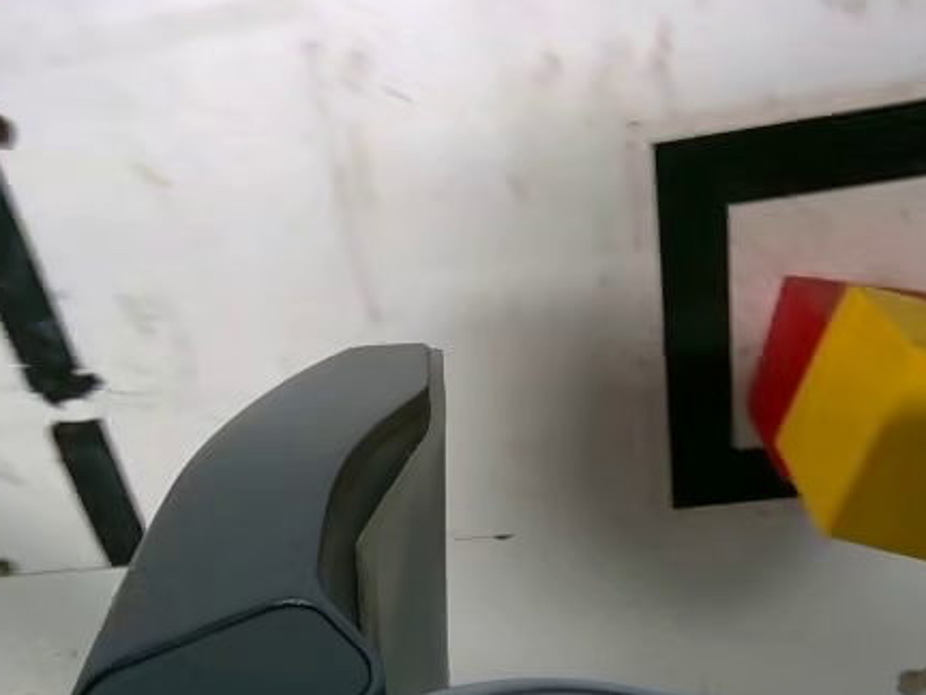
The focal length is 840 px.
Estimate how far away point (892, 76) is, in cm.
18.9
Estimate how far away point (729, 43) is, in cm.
19.0
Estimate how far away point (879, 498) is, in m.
0.156
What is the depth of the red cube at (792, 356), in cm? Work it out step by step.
Real size: about 4.6 cm
Endpoints: (764, 444), (817, 279)
Apparent size = sqrt((817 - 764)^2 + (444 - 279)^2) = 173 px
Depth = focal length * real size / apparent size = 840 * 4.6 / 173 = 22.3 cm
